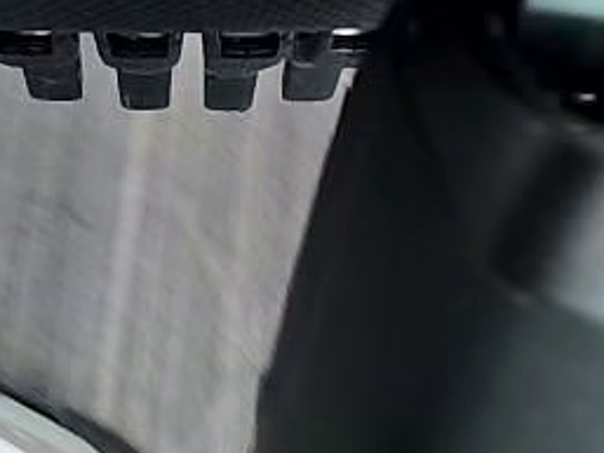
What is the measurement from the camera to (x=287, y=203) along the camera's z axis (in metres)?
0.71

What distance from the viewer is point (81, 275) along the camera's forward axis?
61.1 cm

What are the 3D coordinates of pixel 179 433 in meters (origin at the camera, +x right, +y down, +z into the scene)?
(-0.111, 0.188, 0.632)

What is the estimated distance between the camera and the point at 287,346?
6.7 cm

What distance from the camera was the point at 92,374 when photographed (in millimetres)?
605

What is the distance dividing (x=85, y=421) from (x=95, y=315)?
93 millimetres

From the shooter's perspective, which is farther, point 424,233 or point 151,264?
point 151,264

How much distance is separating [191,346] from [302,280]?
1.966ft

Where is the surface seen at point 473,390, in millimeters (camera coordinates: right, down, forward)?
(11, 11, 51)

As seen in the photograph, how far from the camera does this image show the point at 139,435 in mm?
617

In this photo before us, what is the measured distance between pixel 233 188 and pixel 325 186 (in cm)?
62.7

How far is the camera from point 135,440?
24.21 inches

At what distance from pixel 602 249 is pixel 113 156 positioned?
2.055 ft

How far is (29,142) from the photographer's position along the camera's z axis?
606 mm

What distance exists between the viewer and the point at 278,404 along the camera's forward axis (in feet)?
0.22

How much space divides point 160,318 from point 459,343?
609 mm

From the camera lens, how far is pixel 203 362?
65.1 cm

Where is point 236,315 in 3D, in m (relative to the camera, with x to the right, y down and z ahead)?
(-0.063, 0.084, 0.671)

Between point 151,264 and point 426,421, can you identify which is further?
point 151,264

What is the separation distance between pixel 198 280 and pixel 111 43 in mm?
564
